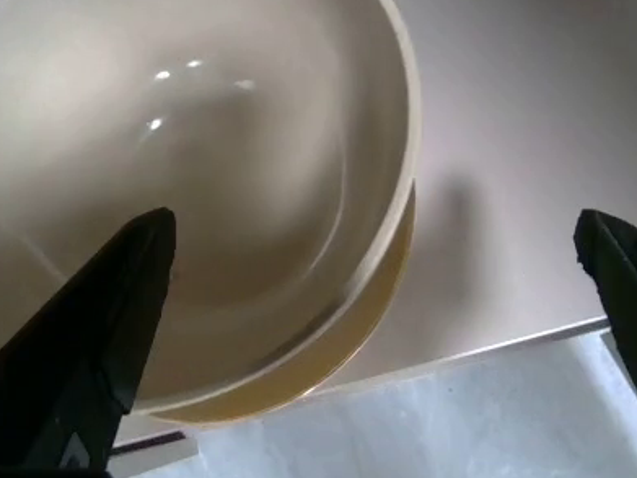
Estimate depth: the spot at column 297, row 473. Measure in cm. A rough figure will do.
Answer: 57 cm
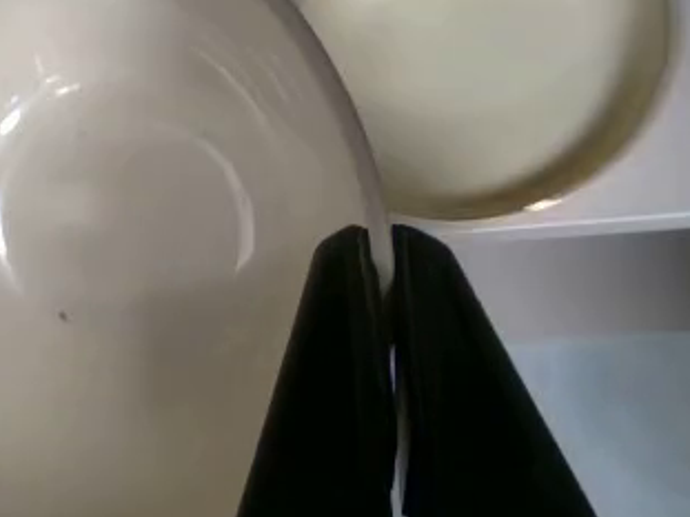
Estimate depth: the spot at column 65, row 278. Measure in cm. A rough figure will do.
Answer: 19 cm
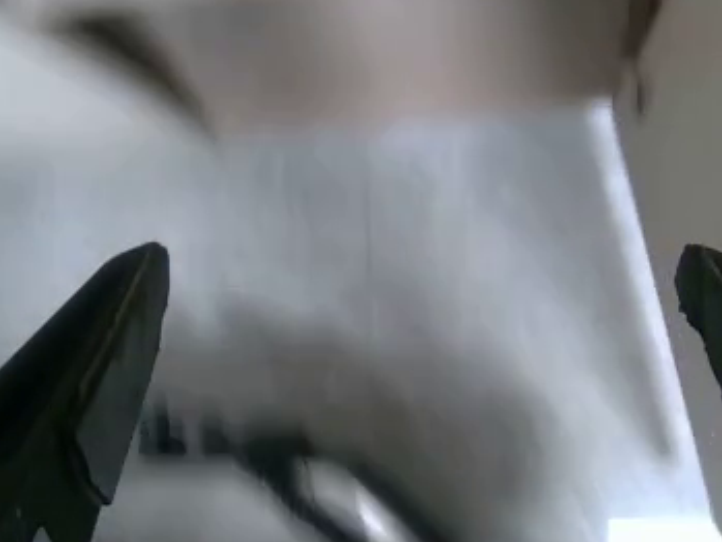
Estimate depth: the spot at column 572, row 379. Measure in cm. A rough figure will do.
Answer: 71 cm
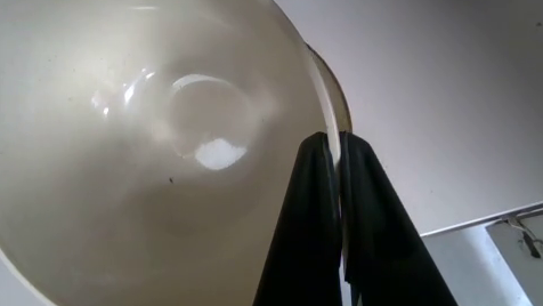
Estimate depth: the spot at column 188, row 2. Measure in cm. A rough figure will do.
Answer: 15 cm
